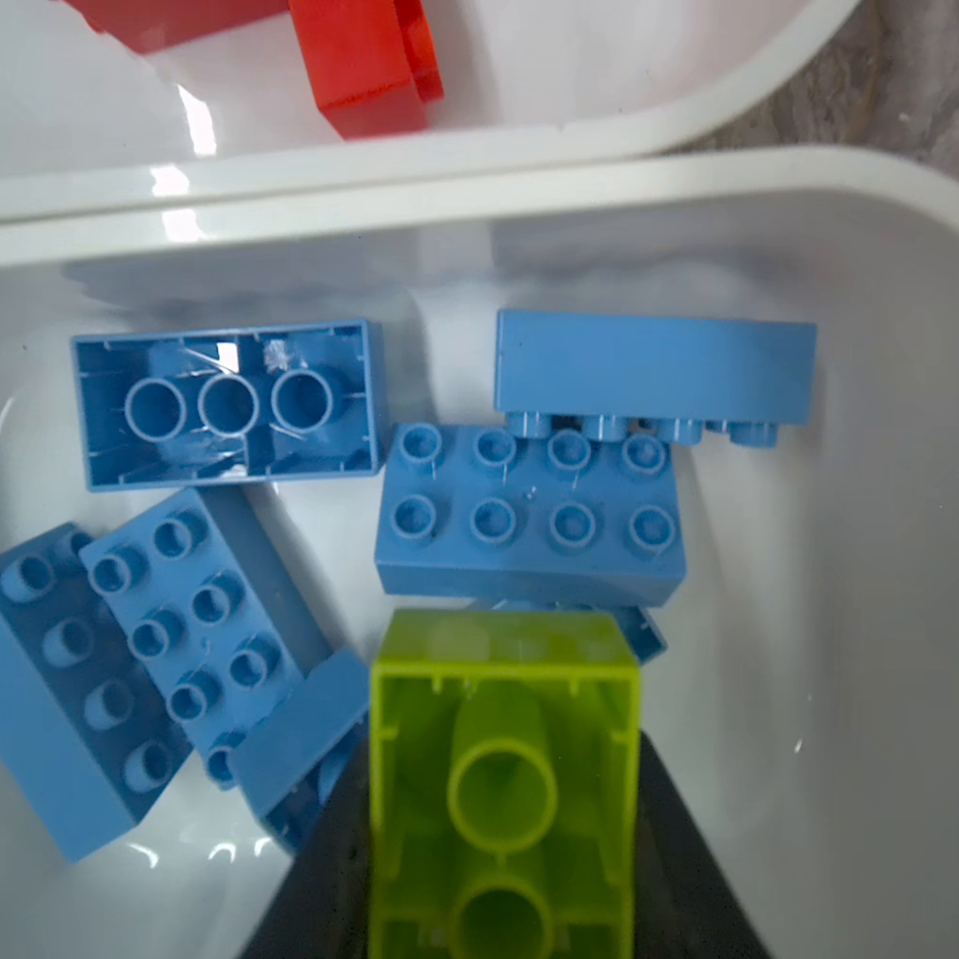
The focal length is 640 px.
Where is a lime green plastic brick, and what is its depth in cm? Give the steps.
Pixel: (501, 694)
Opposite edges: (372, 799), (636, 801)
Apparent size = sqrt((636 - 372)^2 + (801 - 799)^2) = 264 px
Real size ≈ 3.1 cm
Distance from the camera = focal length * real size / apparent size = 640 * 3.1 / 264 = 7.5 cm
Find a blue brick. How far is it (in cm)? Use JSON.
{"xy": [19, 635], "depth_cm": 13.5}
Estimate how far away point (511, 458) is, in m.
0.133
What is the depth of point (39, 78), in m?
0.150
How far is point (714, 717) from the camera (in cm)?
16.8
